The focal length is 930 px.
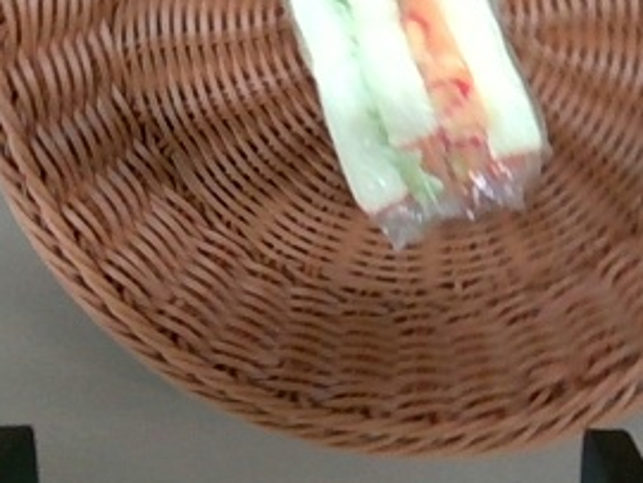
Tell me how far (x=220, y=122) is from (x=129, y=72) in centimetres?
3.8

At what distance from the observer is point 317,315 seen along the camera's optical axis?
1.130 feet

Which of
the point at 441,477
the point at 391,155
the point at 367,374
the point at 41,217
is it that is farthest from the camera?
the point at 441,477

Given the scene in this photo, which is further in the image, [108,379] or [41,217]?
[108,379]

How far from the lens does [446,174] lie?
8.34 inches

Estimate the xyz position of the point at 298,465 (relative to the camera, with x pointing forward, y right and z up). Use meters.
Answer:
(0.386, -0.008, -0.090)

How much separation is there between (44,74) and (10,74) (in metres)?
0.013

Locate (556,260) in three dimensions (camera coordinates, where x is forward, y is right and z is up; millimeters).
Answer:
(336, 86, -7)

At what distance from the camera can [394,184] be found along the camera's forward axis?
21.4 centimetres

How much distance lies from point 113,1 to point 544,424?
0.208 m

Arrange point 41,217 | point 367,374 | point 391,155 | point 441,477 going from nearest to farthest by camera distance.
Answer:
point 391,155 < point 41,217 < point 367,374 < point 441,477

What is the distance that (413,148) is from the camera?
0.700 feet

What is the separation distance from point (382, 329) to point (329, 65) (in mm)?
136

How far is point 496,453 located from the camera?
315mm

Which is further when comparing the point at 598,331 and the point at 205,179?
the point at 205,179

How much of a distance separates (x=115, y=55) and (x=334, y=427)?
0.150 metres

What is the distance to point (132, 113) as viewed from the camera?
0.336 metres

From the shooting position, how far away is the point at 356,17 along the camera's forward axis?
0.234 meters

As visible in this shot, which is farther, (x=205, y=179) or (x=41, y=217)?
(x=205, y=179)

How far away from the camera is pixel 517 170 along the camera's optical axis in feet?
0.694

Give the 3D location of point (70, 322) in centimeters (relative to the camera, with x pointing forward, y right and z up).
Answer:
(37.5, -9.8, -3.1)

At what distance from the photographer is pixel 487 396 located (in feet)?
1.050

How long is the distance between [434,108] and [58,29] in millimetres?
153
